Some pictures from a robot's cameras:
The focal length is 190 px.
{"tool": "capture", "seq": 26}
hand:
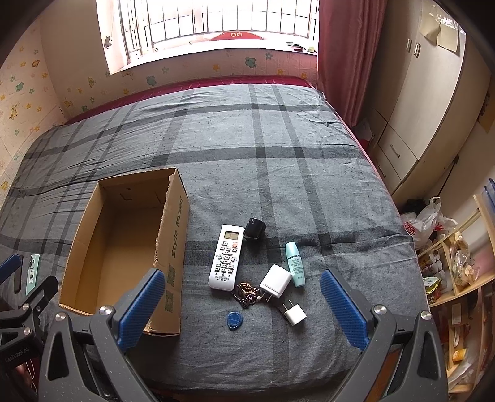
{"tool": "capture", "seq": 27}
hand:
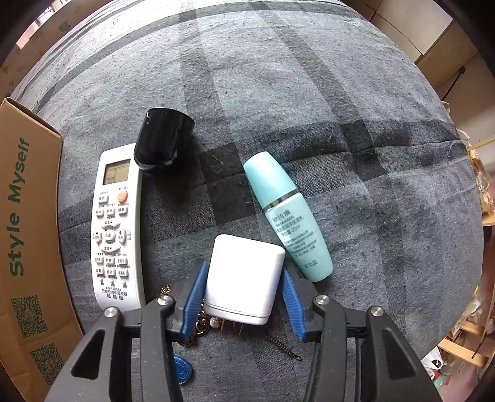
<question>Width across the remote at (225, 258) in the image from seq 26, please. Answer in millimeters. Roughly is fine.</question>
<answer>Maybe 48 millimetres.</answer>
